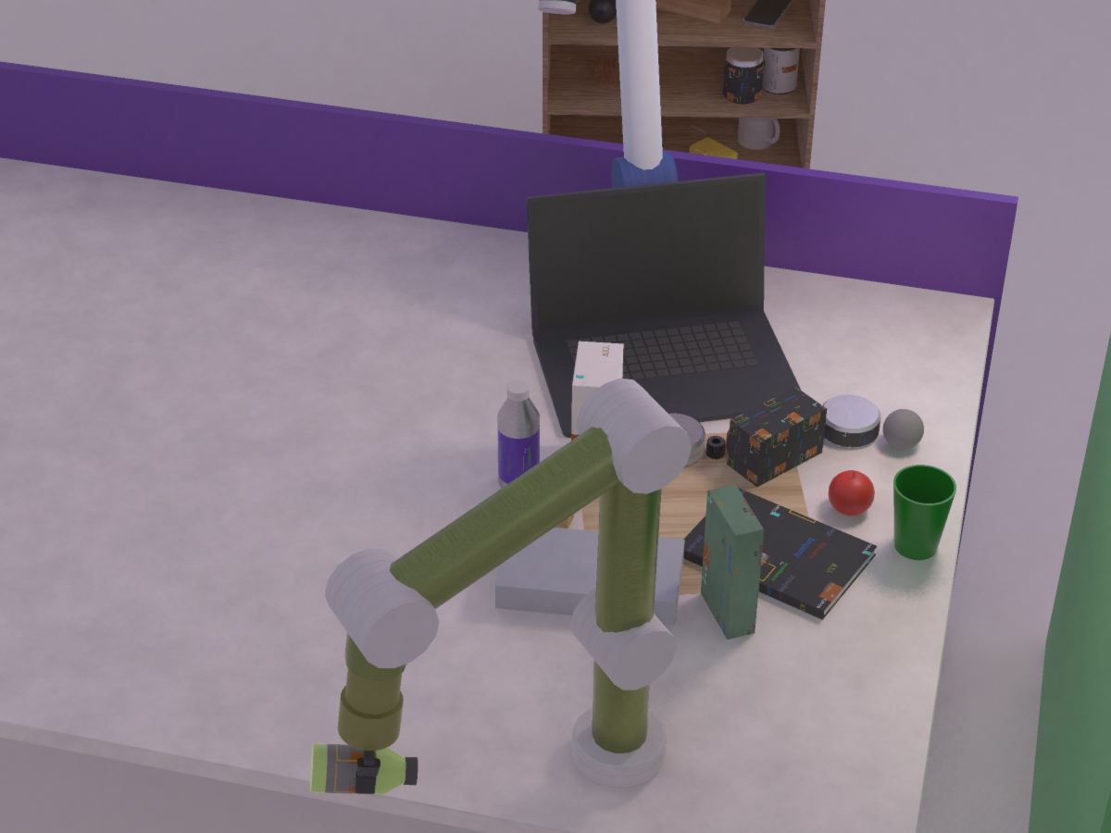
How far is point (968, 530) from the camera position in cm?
388.4

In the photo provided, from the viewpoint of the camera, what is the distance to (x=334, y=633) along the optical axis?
2.657 metres

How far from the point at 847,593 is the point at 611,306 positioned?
2.108ft

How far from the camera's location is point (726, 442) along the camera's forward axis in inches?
115.98

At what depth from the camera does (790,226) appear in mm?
3246

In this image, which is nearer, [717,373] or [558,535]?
[558,535]

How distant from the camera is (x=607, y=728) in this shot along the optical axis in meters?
2.435

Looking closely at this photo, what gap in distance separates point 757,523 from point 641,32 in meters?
0.831

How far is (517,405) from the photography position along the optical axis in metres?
2.792

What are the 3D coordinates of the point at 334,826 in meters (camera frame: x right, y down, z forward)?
(-0.347, 0.644, 3.327)

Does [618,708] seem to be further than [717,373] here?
No

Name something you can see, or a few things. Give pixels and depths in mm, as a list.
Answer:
- laptop (658, 292): 3143 mm
- gear (716, 447): 2918 mm

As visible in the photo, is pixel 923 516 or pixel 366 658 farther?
pixel 923 516

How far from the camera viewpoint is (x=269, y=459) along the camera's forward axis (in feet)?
9.595

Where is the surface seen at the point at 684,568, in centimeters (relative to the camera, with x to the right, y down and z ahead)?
(16.8, 19.8, 275.5)

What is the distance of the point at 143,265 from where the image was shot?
329.3cm

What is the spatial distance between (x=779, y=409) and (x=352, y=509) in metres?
0.596

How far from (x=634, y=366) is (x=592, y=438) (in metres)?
0.909
